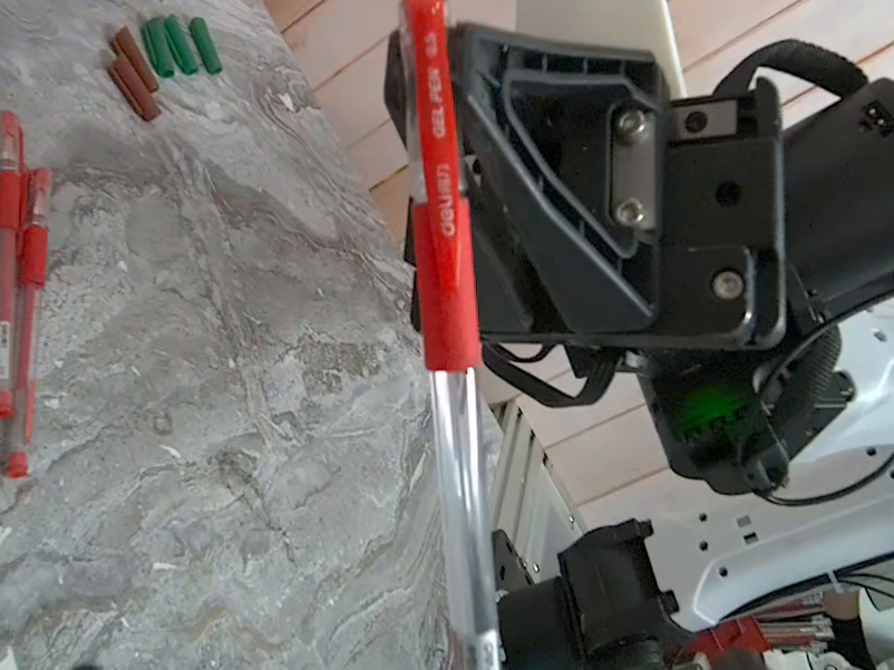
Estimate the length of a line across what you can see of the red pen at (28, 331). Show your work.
Physical size ≈ 14.6 cm
Edges: (19, 477), (39, 170)
Apparent size = sqrt((39 - 19)^2 + (477 - 170)^2) = 308 px
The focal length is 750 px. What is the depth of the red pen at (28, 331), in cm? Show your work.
Depth = focal length * physical size / apparent size = 750 * 14.6 / 308 = 35.6 cm
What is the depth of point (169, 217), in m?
0.463
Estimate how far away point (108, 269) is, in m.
0.400
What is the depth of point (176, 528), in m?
0.363
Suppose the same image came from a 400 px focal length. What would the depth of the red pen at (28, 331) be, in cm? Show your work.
Depth = focal length * physical size / apparent size = 400 * 14.6 / 308 = 19.0 cm
